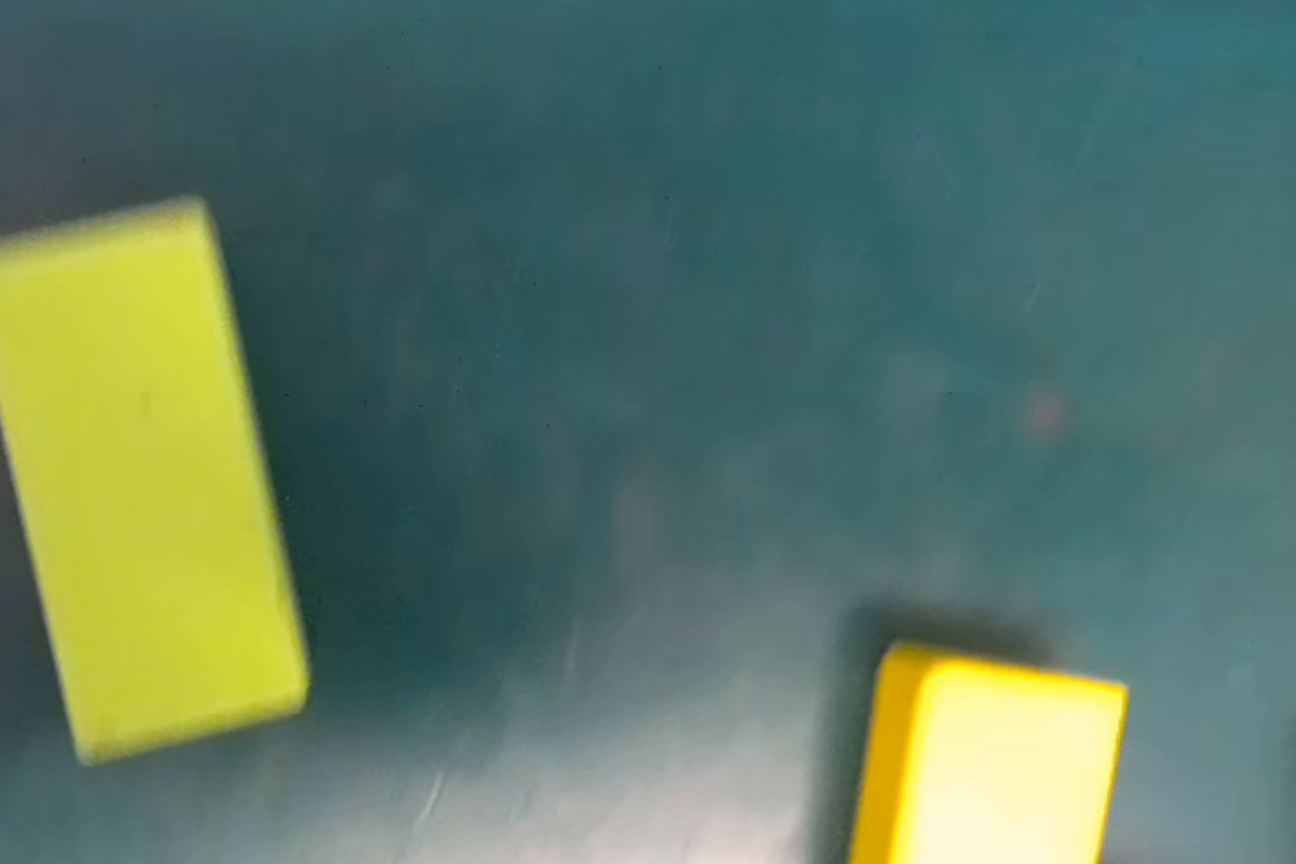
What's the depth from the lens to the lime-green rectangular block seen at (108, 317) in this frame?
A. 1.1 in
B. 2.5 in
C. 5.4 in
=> C. 5.4 in
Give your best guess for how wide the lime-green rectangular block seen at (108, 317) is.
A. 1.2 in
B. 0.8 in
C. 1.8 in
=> A. 1.2 in
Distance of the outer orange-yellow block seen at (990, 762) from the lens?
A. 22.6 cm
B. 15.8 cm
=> B. 15.8 cm
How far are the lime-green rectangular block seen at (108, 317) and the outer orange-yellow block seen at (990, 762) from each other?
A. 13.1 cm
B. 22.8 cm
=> A. 13.1 cm
